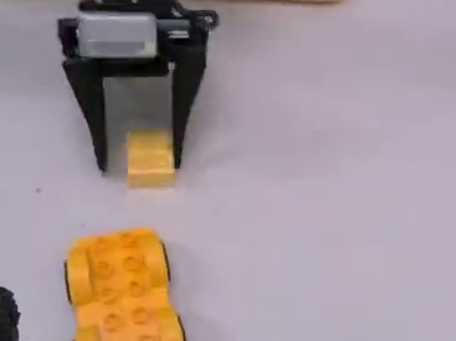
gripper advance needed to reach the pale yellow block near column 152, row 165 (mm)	228
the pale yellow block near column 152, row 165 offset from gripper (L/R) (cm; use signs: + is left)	7.0
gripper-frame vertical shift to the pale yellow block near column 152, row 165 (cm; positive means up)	-9.6
